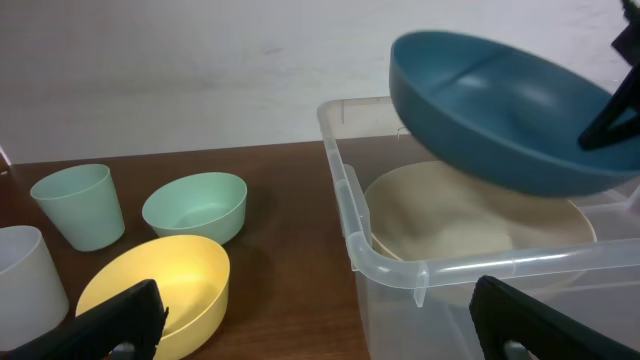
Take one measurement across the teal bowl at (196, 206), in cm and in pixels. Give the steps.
Real span ≈ 11.3 cm
Edge pixels: (147, 199), (244, 210)
Apparent span = √((244 - 147)² + (210 - 199)²) = 98 px
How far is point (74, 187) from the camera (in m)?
0.38
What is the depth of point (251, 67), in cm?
55.4
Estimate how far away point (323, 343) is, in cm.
26.3
